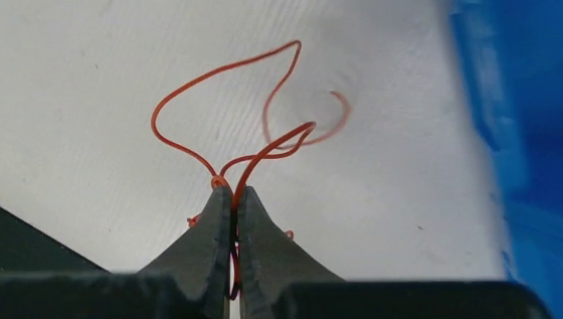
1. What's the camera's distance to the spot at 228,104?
0.300 m
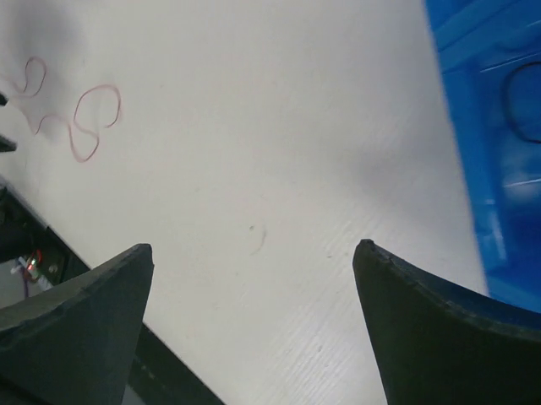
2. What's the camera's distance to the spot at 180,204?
0.417 m
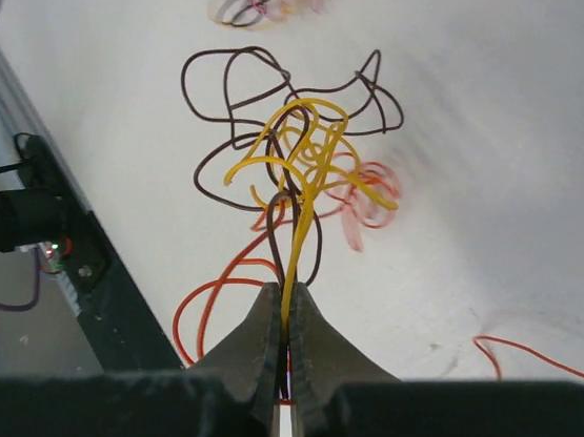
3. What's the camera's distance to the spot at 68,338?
0.573 m
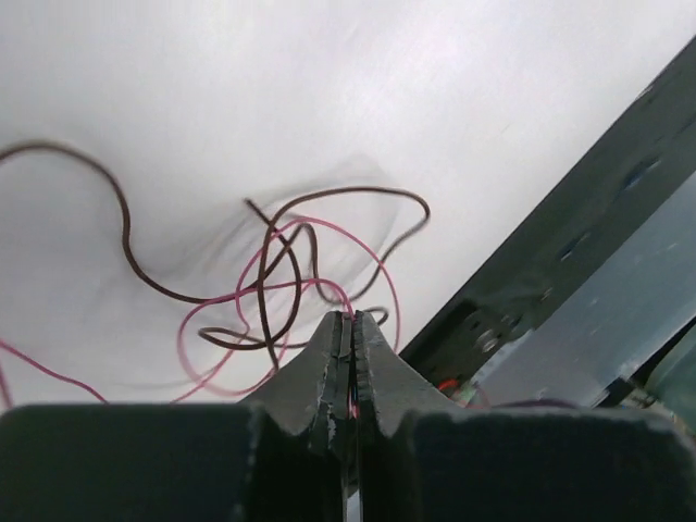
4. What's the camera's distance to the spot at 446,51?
0.154 m
